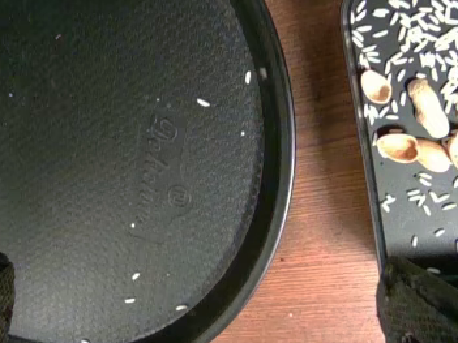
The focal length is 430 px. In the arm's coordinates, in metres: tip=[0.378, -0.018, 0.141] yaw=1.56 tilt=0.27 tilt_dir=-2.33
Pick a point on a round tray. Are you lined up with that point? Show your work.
Round tray: at (41, 84)
Where the gripper would land: (246, 122)
Offset right in the picture ≈ -0.123 m
Offset up in the picture ≈ 0.016 m
Picture right, in the arm's axes = (cos(yaw), sin(yaw)) = (cos(1.56), sin(1.56)) = (0.011, 1.000)
Picture up, in the arm's axes = (-sin(yaw), cos(yaw)) = (-1.000, 0.011)
Move = offset right × picture right + offset up × picture up = -0.123 × (0.011, 1.000) + 0.016 × (-1.000, 0.011) = (-0.017, -0.123) m
Goal = tip + move = (0.378, -0.018) + (-0.017, -0.123) = (0.361, -0.141) m
Distance to move = √((-0.017)² + (-0.123)²) = 0.124 m
Lined up (within 0.02 m)? 0.124 ≥ 0.02, so no
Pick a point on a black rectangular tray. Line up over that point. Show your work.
Black rectangular tray: at (351, 43)
Where the gripper would land: (246, 122)
Offset right in the picture ≈ 0.051 m
Offset up in the picture ≈ 0.044 m
Picture right, in the arm's axes = (cos(yaw), sin(yaw)) = (cos(1.56), sin(1.56)) = (0.011, 1.000)
Picture up, in the arm's axes = (-sin(yaw), cos(yaw)) = (-1.000, 0.011)
Move = offset right × picture right + offset up × picture up = 0.051 × (0.011, 1.000) + 0.044 × (-1.000, 0.011) = (-0.043, 0.051) m
Goal = tip + move = (0.378, -0.018) + (-0.043, 0.051) = (0.335, 0.033) m
Distance to move = √((-0.043)² + 0.051²) = 0.067 m
Lined up to begin with (within 0.02 m)? 0.067 ≥ 0.02, so no
